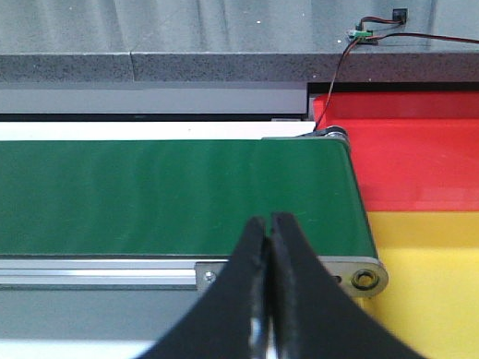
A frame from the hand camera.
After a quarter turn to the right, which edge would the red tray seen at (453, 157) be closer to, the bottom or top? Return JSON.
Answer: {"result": "bottom"}
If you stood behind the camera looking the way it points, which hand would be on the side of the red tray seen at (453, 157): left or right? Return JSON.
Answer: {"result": "right"}
